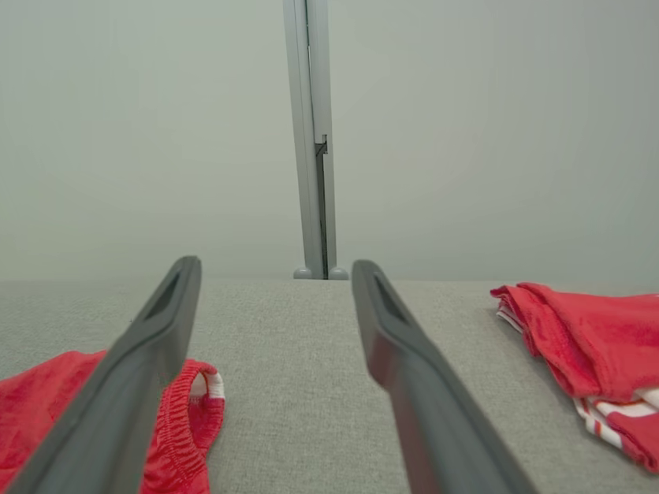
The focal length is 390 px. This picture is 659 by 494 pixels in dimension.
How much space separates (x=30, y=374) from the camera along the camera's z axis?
0.794ft

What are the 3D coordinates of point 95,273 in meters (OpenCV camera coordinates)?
(-0.545, 0.061, 0.839)

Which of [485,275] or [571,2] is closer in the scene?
[571,2]

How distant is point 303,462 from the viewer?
0.232m

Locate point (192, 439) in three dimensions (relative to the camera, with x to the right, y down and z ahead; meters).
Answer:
(-0.080, 0.113, 0.215)

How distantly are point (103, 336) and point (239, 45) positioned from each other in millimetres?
514

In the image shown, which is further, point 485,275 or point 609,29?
point 485,275

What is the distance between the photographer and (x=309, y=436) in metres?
0.250

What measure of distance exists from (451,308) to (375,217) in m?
0.351

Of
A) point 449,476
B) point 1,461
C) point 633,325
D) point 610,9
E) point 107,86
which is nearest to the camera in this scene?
point 449,476

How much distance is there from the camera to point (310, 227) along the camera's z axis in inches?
29.53

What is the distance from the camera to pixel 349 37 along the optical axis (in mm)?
614

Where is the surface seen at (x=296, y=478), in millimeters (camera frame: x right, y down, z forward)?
(-19, 136, 223)

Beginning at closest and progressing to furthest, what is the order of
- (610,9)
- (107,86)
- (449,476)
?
(449,476), (610,9), (107,86)

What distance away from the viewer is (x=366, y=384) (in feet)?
0.963

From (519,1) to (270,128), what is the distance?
0.414m

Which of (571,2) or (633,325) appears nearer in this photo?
(633,325)

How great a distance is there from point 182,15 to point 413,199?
19.95 inches

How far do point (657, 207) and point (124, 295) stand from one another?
82.3 centimetres

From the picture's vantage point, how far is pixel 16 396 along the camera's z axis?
230 millimetres

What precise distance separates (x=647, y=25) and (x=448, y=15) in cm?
27.6

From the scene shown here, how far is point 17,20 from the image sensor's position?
25.17 inches

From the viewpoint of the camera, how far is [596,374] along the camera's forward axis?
0.270 metres
